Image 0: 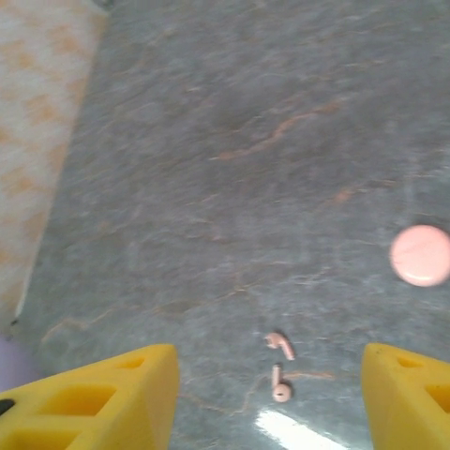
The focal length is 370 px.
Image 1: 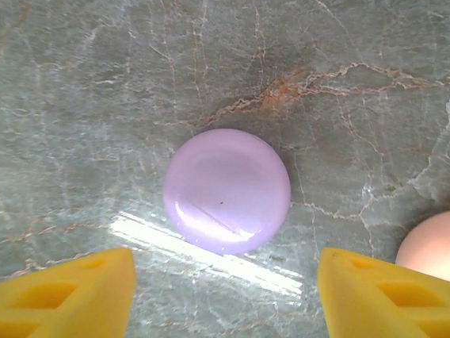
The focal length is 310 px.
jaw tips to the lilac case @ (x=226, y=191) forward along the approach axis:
1 inch.
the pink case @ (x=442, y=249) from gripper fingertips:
3 inches.
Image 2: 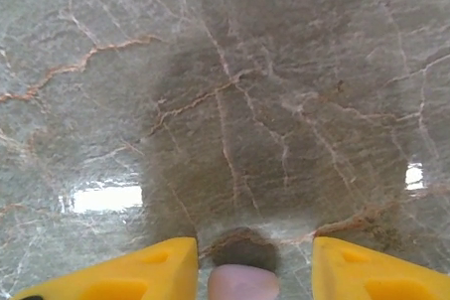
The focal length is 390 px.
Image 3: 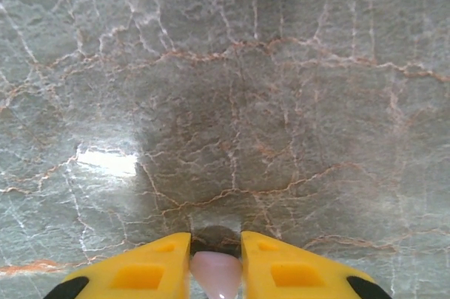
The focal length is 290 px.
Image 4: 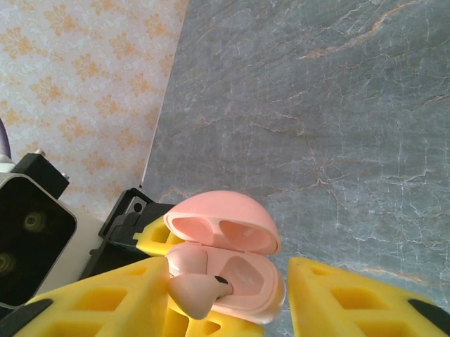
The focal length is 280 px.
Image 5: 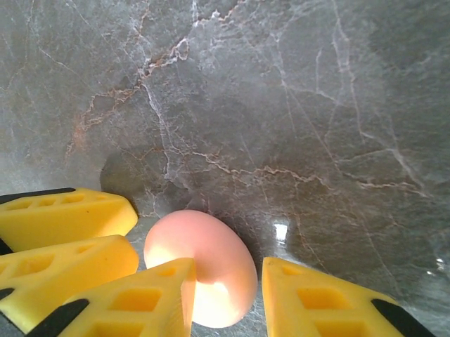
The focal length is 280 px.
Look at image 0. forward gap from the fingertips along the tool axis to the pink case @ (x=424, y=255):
7 inches.
